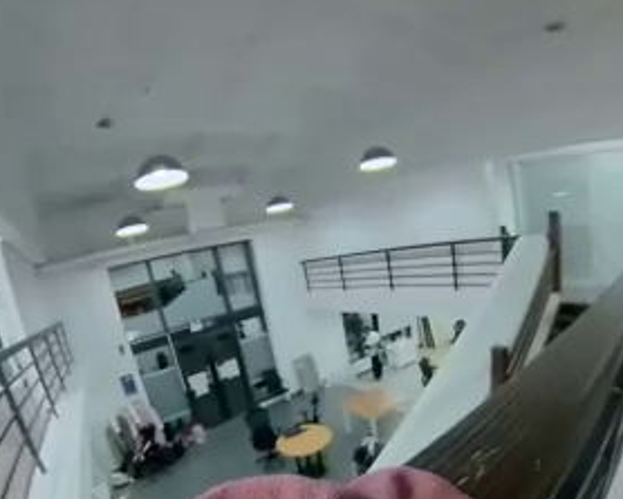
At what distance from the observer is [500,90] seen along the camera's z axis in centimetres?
441.0

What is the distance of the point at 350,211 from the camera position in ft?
27.105

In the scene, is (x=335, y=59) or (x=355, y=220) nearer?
(x=335, y=59)

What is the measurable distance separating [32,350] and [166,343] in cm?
500.1

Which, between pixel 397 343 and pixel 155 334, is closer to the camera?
pixel 155 334

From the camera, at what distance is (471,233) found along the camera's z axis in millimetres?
5824

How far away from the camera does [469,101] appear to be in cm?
485.1

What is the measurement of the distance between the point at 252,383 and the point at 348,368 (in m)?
3.224

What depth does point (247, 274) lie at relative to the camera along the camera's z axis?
9.142 metres

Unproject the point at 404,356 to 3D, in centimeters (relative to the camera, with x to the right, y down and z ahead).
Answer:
(294.1, 325.1, 1001.8)

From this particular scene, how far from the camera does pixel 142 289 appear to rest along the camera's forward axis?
7538 millimetres

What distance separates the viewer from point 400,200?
7.063 m

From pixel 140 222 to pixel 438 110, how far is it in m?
5.176

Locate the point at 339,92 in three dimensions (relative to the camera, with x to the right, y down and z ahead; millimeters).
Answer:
(411, -2441, 5396)

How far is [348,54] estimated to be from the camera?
445.6 centimetres

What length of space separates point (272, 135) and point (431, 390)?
17.120ft

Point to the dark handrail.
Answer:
(577, 381)

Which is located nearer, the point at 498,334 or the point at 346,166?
the point at 498,334
